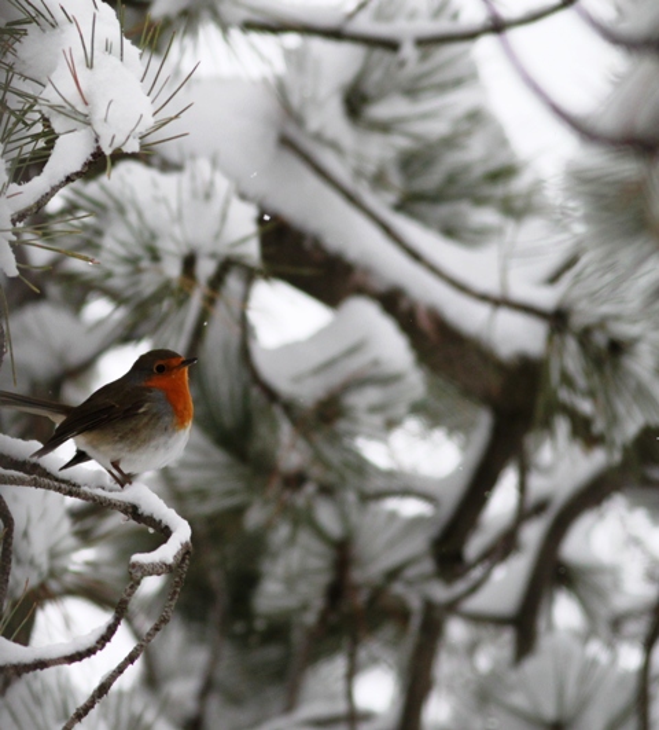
<question>Say the depth of the pine branch seen at (407, 315). A rough figure will do. Write numbers in words.</question>
<answer>One hundred eighty-four centimetres</answer>
<question>What is the distance between the camera and the thin twig seen at (405, 244)? A rough figure will do. Write numbers in words.</question>
<answer>One hundred seventy-one centimetres</answer>
<question>Which is more close to camera, the spot at (380, 549) or the spot at (294, 217)?</question>
<answer>The spot at (294, 217)</answer>
<question>I'd like to know the distance between the pine branch seen at (407, 315) and the thin twig seen at (405, 244). A rough figure will do. Write numbers in words.</question>
<answer>Fifteen centimetres</answer>
<question>How far does the camera sit from the spot at (164, 153)? A rough figure will do. Write numbers in words.</question>
<answer>One hundred sixty centimetres</answer>
<question>Quick check: how far is the spot at (380, 549) from the spot at (164, 153)? A rough figure will do. Write numbers in words.</question>
<answer>Eighty-five centimetres</answer>
